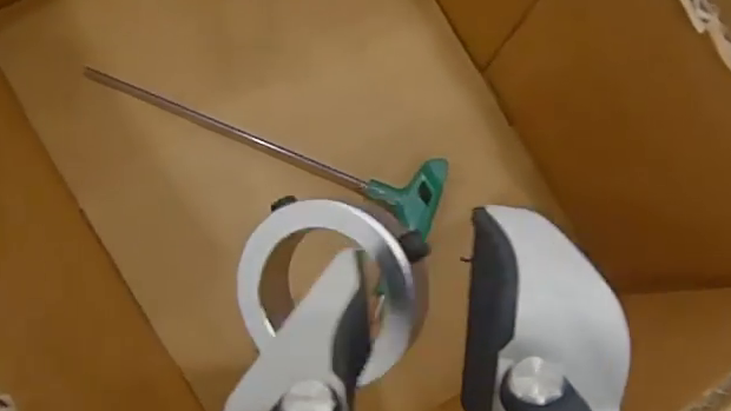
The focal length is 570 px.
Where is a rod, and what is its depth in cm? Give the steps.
Pixel: (96, 74)
Endpoints: (84, 68), (367, 189)
Size in pixels = √((367 − 84)² + (189 − 68)²) = 308 px
Physical size ≈ 14.9 cm
Depth = focal length × physical size / size in pixels = 570 × 14.9 / 308 = 27.6 cm
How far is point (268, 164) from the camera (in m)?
0.29
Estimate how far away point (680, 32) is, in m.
0.19
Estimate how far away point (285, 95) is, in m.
0.29
